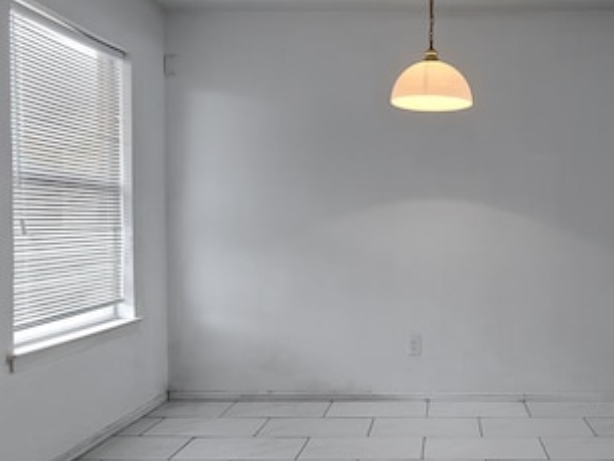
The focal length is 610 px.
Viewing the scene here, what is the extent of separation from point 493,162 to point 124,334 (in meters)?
2.57

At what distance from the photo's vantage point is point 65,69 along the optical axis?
3568 millimetres

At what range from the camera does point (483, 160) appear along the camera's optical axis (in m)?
4.06

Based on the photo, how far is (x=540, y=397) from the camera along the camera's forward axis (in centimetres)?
398

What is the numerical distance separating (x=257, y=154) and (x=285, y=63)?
66 cm

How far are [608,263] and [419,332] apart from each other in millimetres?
1393

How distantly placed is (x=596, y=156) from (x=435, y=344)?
1.71 metres

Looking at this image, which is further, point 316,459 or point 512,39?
point 512,39

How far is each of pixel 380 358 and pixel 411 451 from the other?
41.7 inches

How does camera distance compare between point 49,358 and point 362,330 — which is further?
point 362,330

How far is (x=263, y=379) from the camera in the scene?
439cm

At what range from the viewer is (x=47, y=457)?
3.28 meters

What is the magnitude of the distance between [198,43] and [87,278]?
1.76 m

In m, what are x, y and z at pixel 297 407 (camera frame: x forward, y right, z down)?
(4.18, -0.03, 1.17)

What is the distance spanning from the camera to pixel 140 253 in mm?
4209

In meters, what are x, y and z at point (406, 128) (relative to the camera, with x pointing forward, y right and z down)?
(4.17, 0.70, -0.70)

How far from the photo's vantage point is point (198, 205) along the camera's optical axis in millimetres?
4464

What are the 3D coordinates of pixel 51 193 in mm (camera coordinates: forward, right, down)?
(3445, -1243, -193)

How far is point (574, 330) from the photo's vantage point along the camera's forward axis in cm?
394

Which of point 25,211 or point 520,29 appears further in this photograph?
point 520,29

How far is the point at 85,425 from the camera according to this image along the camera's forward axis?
358 cm
